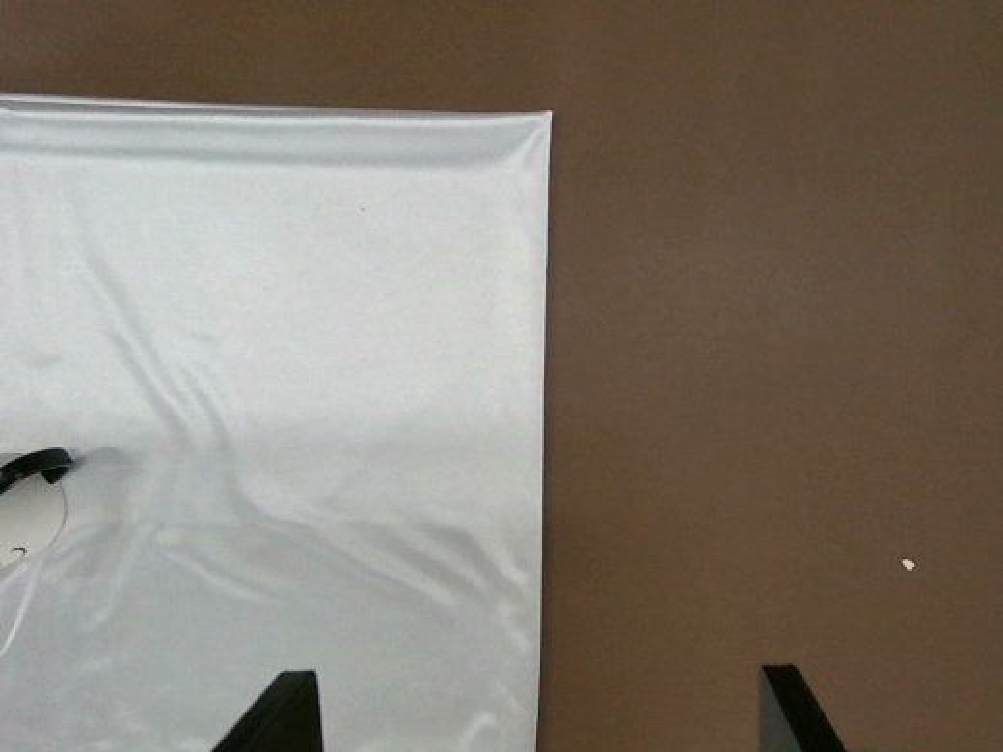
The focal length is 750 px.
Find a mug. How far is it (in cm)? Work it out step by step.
Position in the image: (14, 517)
Opposite edges: (22, 456), (22, 558)
Size in the image = 558 - 456 = 102 px
Physical size ≈ 7.9 cm
Depth = focal length · physical size / size in the image = 750 · 7.9 / 102 = 58.1 cm
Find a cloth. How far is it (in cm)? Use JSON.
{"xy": [259, 382], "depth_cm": 60.9}
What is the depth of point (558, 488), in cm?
61.5
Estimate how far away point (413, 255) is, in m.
0.601
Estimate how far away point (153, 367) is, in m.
0.608
